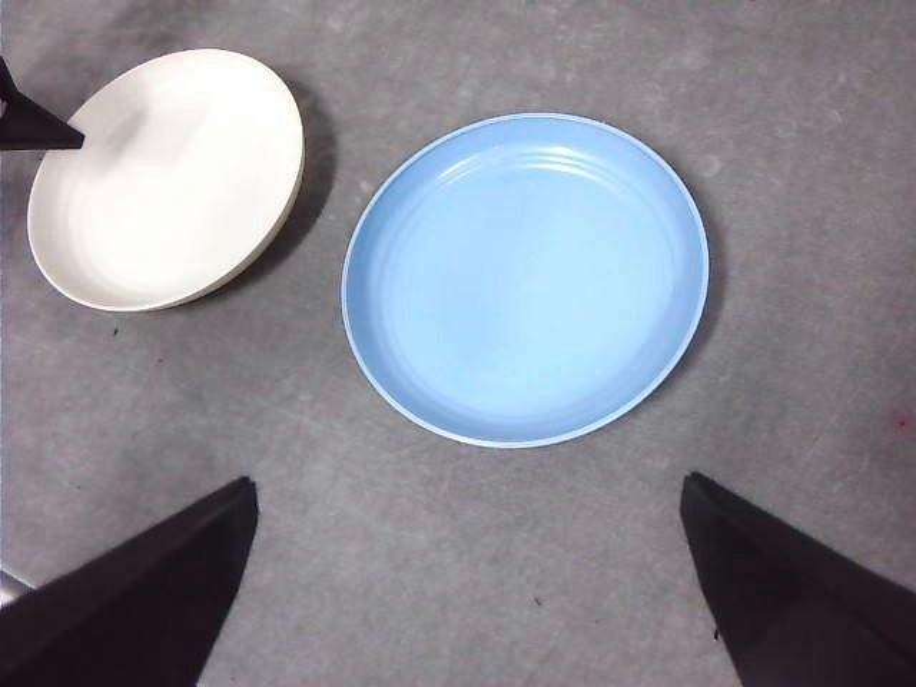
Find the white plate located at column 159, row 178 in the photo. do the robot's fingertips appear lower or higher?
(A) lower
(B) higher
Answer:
(A)
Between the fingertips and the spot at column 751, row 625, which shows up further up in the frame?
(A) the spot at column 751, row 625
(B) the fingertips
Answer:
(B)
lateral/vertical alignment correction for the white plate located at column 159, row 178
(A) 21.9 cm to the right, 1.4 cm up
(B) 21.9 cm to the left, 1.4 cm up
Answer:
(B)
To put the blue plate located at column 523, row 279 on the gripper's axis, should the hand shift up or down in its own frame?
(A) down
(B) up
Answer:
(A)
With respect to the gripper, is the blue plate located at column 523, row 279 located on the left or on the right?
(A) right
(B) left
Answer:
(A)
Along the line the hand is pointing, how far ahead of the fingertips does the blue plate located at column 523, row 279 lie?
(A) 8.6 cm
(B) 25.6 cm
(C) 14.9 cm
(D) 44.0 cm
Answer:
(B)
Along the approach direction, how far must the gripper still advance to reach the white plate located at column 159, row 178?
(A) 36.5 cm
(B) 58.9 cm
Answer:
(A)
